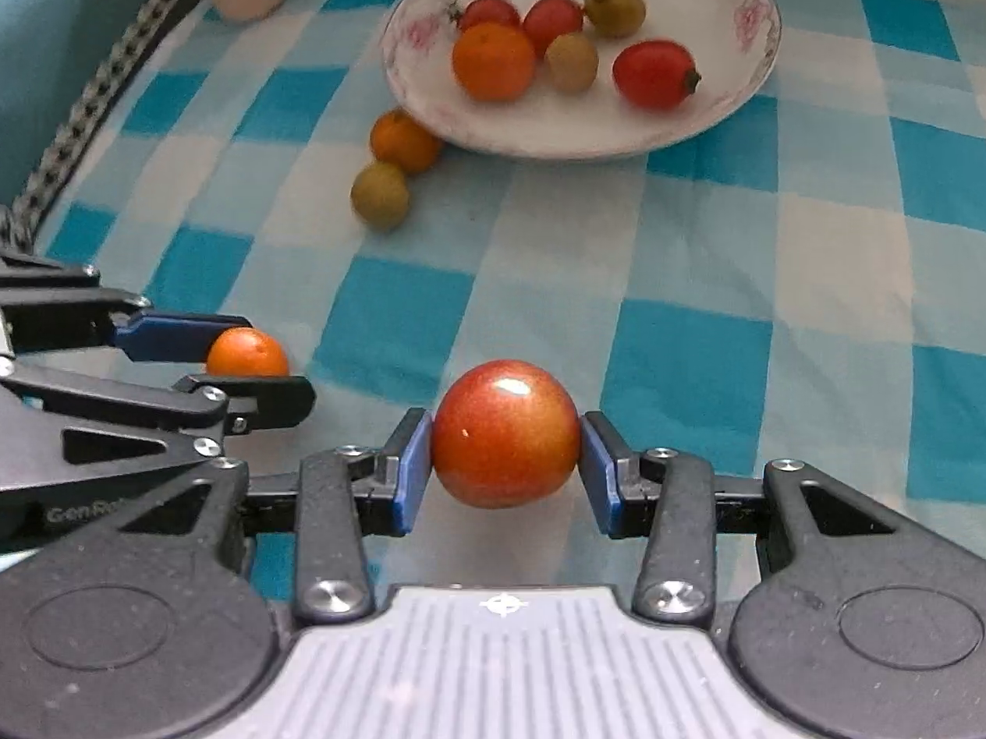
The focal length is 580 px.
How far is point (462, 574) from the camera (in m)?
0.172
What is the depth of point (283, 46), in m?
0.325
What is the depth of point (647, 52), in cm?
21.8
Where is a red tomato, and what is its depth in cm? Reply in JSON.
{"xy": [506, 433], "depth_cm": 12.4}
